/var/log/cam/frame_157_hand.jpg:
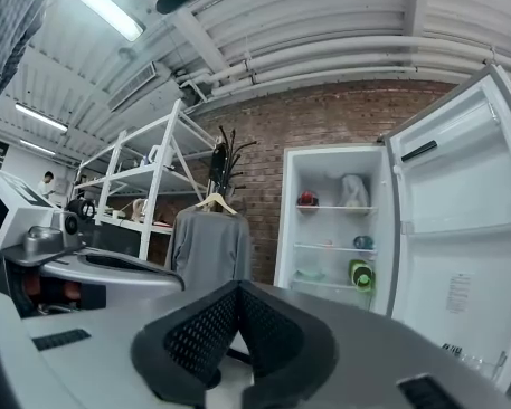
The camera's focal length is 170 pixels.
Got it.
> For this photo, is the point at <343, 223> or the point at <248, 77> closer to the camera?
The point at <343, 223>
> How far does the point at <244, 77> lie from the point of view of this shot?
1.46 m
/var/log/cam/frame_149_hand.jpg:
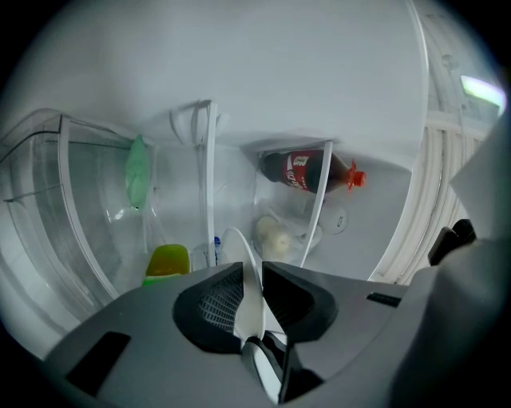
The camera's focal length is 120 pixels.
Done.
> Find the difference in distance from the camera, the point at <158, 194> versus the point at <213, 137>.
0.21 m
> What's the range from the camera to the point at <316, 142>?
0.20 m
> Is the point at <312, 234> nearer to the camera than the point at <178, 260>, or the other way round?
The point at <312, 234>
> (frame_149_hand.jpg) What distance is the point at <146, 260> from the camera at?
0.24 m
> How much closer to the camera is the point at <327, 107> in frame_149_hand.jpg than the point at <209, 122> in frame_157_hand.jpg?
1.81 m
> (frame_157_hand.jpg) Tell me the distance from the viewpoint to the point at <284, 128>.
1.48 m
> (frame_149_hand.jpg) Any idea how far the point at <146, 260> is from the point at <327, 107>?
0.46 m
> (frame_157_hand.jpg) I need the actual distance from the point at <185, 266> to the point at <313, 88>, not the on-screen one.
1.88 m
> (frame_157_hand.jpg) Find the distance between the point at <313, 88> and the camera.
1.45 m
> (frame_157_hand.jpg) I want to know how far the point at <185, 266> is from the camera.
0.89 m
